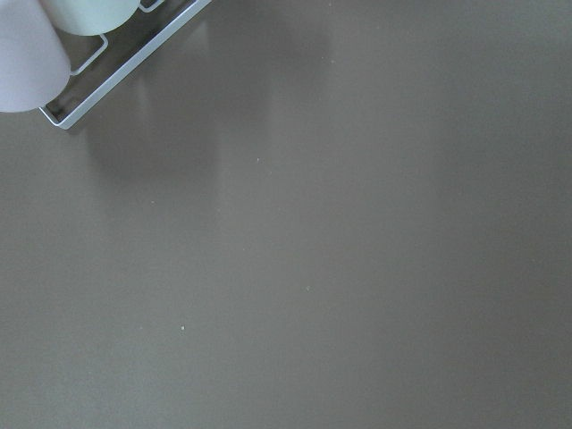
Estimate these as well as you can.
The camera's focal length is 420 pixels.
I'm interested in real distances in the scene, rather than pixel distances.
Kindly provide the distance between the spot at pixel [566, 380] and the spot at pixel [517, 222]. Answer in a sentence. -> I get 0.144 metres.
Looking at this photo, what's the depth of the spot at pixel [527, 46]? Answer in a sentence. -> The camera is 0.368 metres from the spot at pixel [527, 46].
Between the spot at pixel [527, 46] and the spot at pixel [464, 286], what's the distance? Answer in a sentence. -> It comes to 0.221 metres.
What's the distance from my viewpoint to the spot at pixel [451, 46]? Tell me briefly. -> Maybe 0.370 metres.
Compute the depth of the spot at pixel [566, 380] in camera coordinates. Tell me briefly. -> 0.360 metres, roughly.
